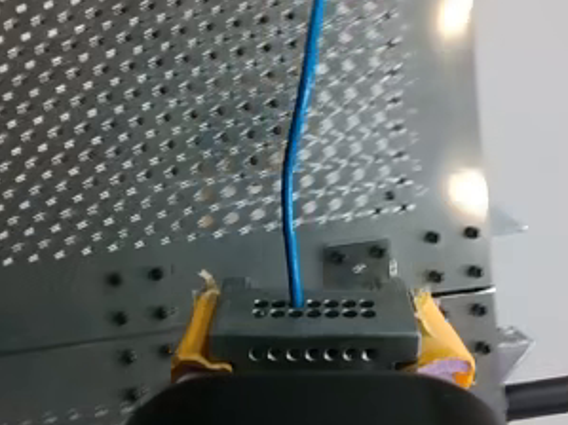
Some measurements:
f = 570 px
How distant is the point at (x=477, y=351) from the point at (x=492, y=236)?
(A) 9 cm (B) 3 cm (C) 15 cm (D) 6 cm
Answer: (A) 9 cm
distance camera the point at (x=498, y=238)
(A) 46 cm (B) 193 cm (C) 94 cm
Answer: (A) 46 cm
Give me the range from the camera to the point at (x=477, y=351).
(A) 43 cm (B) 28 cm (C) 67 cm (D) 18 cm
Answer: (A) 43 cm
Estimate the distance that separates the point at (x=498, y=238) and the point at (x=321, y=255).
(A) 7 cm (B) 15 cm
Answer: (B) 15 cm
Report the depth value at the point at (x=321, y=255).
(A) 146 cm (B) 43 cm (C) 80 cm
Answer: (B) 43 cm
I want to know how far the point at (x=344, y=245) is from the camera.
(A) 43 cm (B) 60 cm (C) 84 cm
Answer: (A) 43 cm
Give me the range from the camera to the point at (x=122, y=57).
(A) 21 cm (B) 88 cm (C) 10 cm (D) 43 cm
Answer: (D) 43 cm
